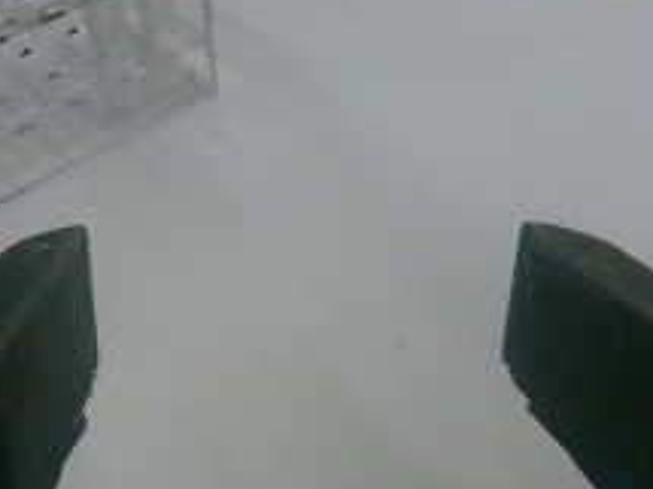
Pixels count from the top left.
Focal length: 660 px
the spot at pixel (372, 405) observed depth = 207 millimeters
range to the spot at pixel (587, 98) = 315 millimeters
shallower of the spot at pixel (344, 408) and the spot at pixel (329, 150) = The spot at pixel (344, 408)
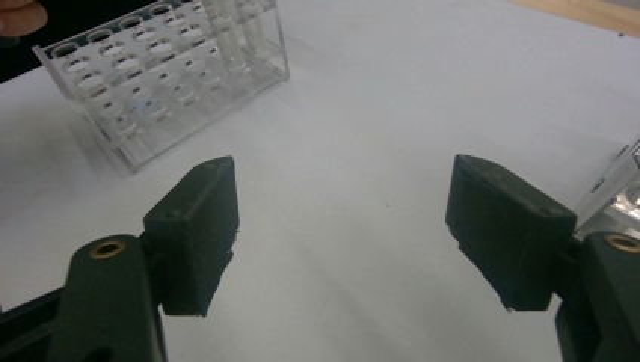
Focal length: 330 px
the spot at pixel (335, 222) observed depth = 205 millimeters
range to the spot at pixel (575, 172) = 211 millimeters
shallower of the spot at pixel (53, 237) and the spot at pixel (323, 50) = The spot at pixel (53, 237)
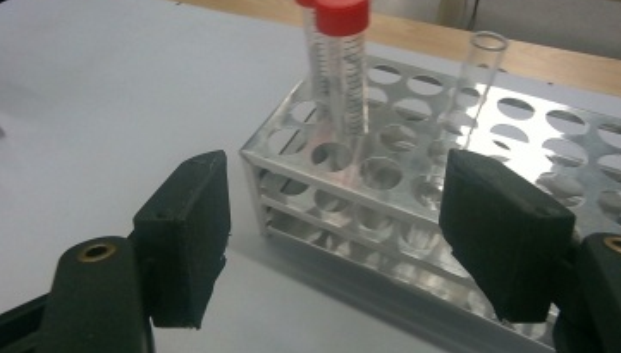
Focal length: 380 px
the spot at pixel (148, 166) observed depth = 268 millimeters
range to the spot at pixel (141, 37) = 390 millimeters
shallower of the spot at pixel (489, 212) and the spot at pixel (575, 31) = The spot at pixel (489, 212)
